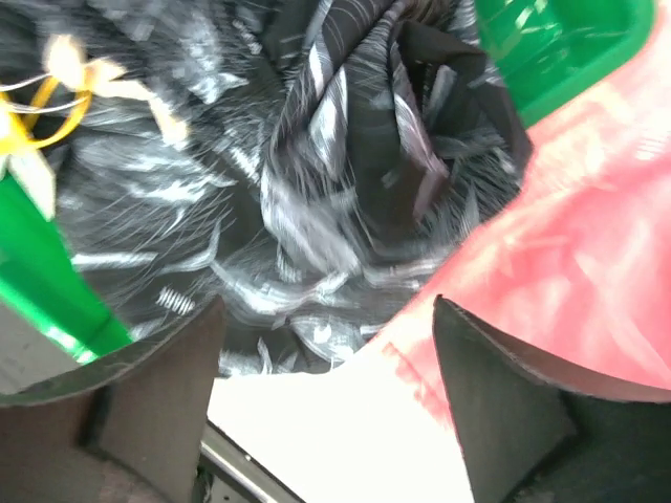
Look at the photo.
1. Figure out whether the spot at pixel <460, 302> or the spot at pixel <614, 389> is nearer the camera.
A) the spot at pixel <460, 302>
B) the spot at pixel <614, 389>
B
2. Tell me how far into the scene the spot at pixel <361, 203> sits, measured from the camera.
A) 29.6 inches
B) 14.0 inches
C) 6.6 inches
D) 62.5 inches
C
3. In this picture, how far from the camera is the spot at pixel <334, 346>?
A) 20.2 inches
B) 6.8 inches
C) 34.8 inches
D) 11.7 inches
D
4. Depth of the spot at pixel <59, 469> from the viewer?
A) 0.4 inches
B) 1.3 inches
C) 2.4 inches
D) 0.7 inches
C
5. please estimate depth for the spot at pixel <219, 163>
A) 9.8 inches
B) 15.9 inches
A
6. Can you tell how far the spot at pixel <536, 134> is from the camera?
A) 18.2 inches
B) 9.2 inches
C) 4.7 inches
B
